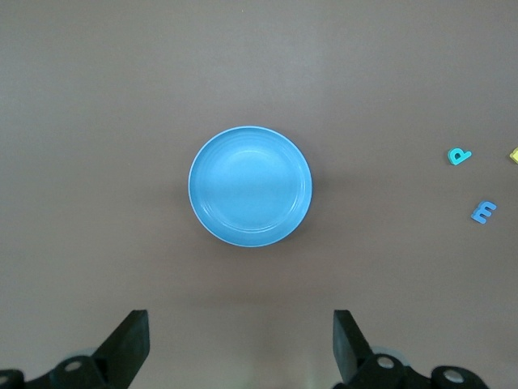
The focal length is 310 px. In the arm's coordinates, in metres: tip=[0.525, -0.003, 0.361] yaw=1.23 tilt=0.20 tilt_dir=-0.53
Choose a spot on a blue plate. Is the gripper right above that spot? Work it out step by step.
Blue plate: at (248, 176)
Going straight down, the gripper lands at: (263, 174)
Offset right in the picture ~ -0.023 m
Offset up in the picture ~ -0.002 m
Picture right, in the arm's axes = (cos(yaw), sin(yaw)) = (cos(1.23), sin(1.23)) = (0.334, 0.942)
Picture up, in the arm's axes = (-sin(yaw), cos(yaw)) = (-0.942, 0.334)
Move = offset right * picture right + offset up * picture up = -0.023 * (0.334, 0.942) + (-0.002) * (-0.942, 0.334) = (-0.006, -0.022) m
Goal = tip + move = (0.525, -0.003) + (-0.006, -0.022) = (0.519, -0.025) m
Length of the move = sqrt((-0.006)**2 + (-0.022)**2) = 0.023 m
Lined up (within 0.02 m)? 0.023 >= 0.02, so no
